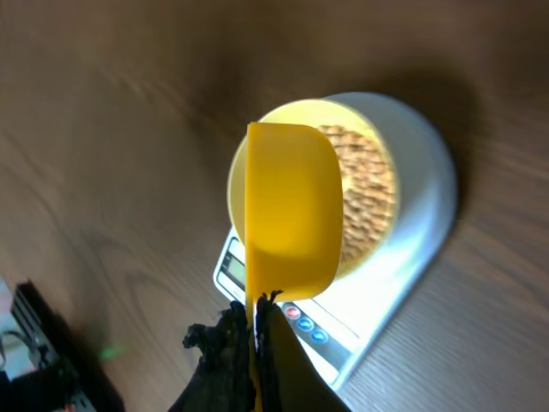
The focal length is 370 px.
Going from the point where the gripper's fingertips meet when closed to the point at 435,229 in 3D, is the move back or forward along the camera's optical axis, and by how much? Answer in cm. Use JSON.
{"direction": "forward", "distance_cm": 15.7}

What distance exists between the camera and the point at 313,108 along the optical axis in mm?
240

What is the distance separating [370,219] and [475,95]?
0.370 ft

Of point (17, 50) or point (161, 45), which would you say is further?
point (17, 50)

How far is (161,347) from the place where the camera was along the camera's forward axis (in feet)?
1.42

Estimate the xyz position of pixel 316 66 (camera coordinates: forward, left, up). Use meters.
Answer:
(0.325, -0.035, 0.120)

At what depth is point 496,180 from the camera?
0.26 m

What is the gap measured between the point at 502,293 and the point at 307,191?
0.21m

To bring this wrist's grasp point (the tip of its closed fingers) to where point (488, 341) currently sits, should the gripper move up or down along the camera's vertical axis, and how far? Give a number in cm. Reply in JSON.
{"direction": "down", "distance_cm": 5.7}

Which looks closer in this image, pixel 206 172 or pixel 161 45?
pixel 206 172

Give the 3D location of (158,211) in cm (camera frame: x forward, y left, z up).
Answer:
(43.1, 13.8, -0.6)

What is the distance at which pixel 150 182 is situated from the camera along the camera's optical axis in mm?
438

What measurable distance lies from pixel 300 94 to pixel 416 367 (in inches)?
9.45

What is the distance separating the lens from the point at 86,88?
0.51 meters

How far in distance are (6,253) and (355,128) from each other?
707 millimetres

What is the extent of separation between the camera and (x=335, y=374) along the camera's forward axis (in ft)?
0.99

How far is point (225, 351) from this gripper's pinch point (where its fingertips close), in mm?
21

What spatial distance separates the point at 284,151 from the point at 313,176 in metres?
0.01

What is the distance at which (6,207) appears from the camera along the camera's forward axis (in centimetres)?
65.3

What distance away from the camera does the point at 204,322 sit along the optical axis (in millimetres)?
396

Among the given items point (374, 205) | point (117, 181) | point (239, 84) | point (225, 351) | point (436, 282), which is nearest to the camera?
point (225, 351)

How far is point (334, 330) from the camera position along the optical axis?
29.8 cm

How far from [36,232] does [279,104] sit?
49.7 centimetres

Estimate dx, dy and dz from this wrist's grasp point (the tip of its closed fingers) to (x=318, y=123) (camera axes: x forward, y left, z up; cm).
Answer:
(17.0, -3.9, 9.3)

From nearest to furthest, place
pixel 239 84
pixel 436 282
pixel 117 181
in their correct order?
pixel 436 282 → pixel 239 84 → pixel 117 181

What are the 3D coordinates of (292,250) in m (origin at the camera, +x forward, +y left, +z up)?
(0.115, -0.005, -0.013)

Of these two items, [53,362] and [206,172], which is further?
[53,362]
